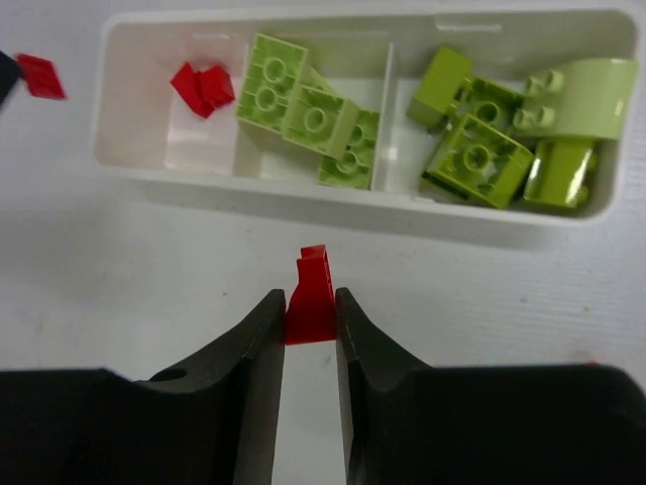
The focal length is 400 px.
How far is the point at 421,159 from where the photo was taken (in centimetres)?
24.4

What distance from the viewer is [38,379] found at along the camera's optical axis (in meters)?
0.034

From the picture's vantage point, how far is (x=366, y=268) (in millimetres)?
259

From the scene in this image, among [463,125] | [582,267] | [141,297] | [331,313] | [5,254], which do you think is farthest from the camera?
[5,254]

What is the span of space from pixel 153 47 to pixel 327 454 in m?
0.295

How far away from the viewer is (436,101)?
0.210m

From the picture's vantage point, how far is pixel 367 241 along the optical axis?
0.258 m

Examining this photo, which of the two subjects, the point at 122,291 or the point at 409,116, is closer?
the point at 409,116

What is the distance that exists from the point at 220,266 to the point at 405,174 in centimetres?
14.5

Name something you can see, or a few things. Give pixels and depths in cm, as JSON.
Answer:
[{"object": "white three-compartment tray", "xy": [353, 194], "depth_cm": 19.7}, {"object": "tiny red lego", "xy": [314, 275], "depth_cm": 14.2}]

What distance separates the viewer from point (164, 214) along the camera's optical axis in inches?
11.89

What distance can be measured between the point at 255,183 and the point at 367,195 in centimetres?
6.0

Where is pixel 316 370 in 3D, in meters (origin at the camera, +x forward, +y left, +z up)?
(0.269, 0.006, -0.084)

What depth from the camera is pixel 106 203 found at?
12.50 inches

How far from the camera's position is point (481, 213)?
0.598 ft

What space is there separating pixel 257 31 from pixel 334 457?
269 millimetres

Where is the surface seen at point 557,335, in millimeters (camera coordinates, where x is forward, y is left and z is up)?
(227, -134, -52)

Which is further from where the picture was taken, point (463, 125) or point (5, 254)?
point (5, 254)
